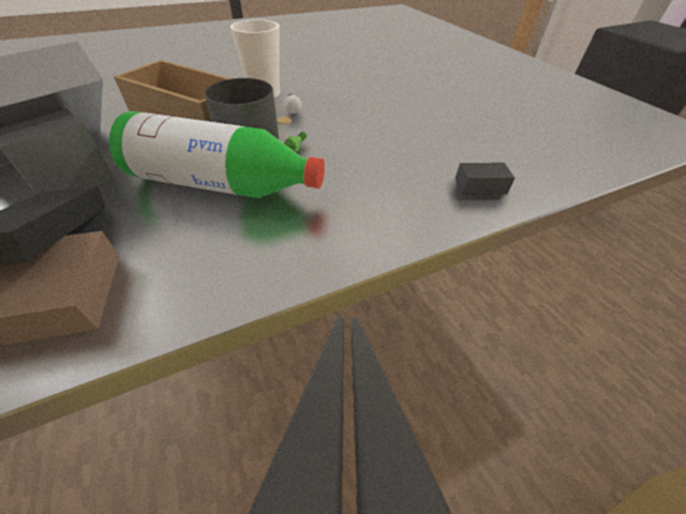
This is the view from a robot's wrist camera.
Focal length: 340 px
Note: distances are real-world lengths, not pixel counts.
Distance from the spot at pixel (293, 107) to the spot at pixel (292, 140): 104 millimetres
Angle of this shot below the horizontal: 48 degrees
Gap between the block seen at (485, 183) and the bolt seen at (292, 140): 193 millimetres
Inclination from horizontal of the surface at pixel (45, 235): 90 degrees
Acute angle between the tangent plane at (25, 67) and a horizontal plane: 51 degrees
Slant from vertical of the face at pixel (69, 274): 90 degrees
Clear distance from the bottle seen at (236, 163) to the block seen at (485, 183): 153 millimetres
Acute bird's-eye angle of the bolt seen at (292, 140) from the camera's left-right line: 63 degrees
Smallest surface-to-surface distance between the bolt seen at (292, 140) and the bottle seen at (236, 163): 51 millimetres
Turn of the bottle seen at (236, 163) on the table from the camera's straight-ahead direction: 78 degrees
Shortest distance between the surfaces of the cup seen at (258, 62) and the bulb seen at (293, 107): 36 millimetres
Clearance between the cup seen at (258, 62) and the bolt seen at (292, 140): 142 millimetres
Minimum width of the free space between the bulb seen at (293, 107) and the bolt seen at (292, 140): 73 millimetres
